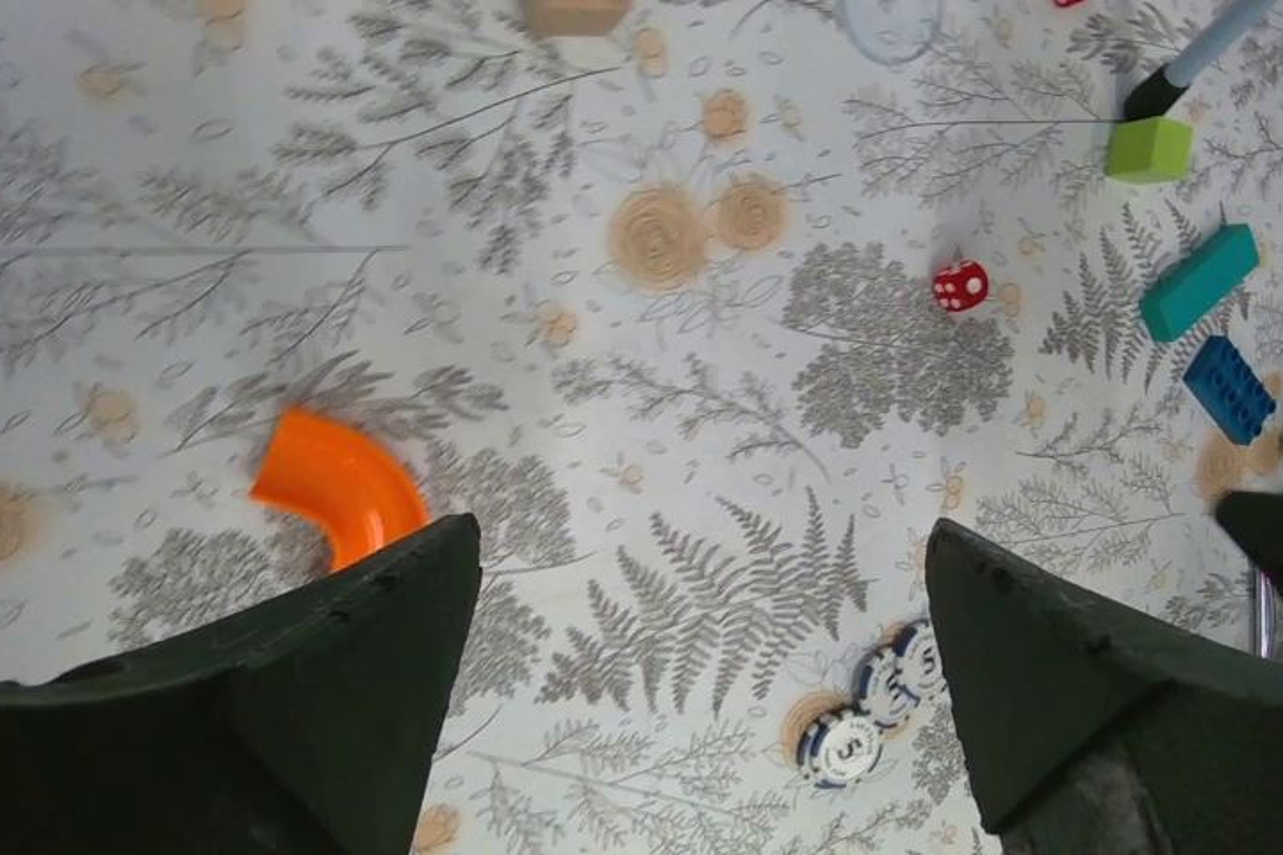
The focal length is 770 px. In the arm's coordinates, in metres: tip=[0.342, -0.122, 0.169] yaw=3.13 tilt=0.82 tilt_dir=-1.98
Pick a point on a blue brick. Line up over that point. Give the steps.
Blue brick: pixel (1221, 378)
Where the gripper would land: (539, 433)
Offset right in the picture ~ 0.369 m
Offset up in the picture ~ 0.016 m
Picture right, in the arm's axes = (cos(yaw), sin(yaw)) = (cos(3.13), sin(3.13)) = (-1.000, 0.012)
Picture up, in the arm's axes = (-sin(yaw), cos(yaw)) = (-0.012, -1.000)
Move = offset right * picture right + offset up * picture up = 0.369 * (-1.000, 0.012) + 0.016 * (-0.012, -1.000) = (-0.369, -0.012) m
New position = tip + move = (0.342, -0.122) + (-0.369, -0.012) = (-0.027, -0.134) m
Distance to move = sqrt((-0.369)**2 + (-0.012)**2) = 0.369 m
Lined up to begin with (within 0.02 m)? 0.369 >= 0.02, so no
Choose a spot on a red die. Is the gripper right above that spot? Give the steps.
Red die: pixel (963, 276)
Where the gripper would land: (539, 433)
Offset right in the picture ~ 0.183 m
Offset up in the picture ~ 0.064 m
Picture right, in the arm's axes = (cos(yaw), sin(yaw)) = (cos(3.13), sin(3.13)) = (-1.000, 0.012)
Picture up, in the arm's axes = (-sin(yaw), cos(yaw)) = (-0.012, -1.000)
Move = offset right * picture right + offset up * picture up = 0.183 * (-1.000, 0.012) + 0.064 * (-0.012, -1.000) = (-0.184, -0.062) m
New position = tip + move = (0.342, -0.122) + (-0.184, -0.062) = (0.158, -0.184) m
Distance to move = sqrt((-0.184)**2 + (-0.062)**2) = 0.194 m
Lined up (within 0.02 m)? 0.194 >= 0.02, so no
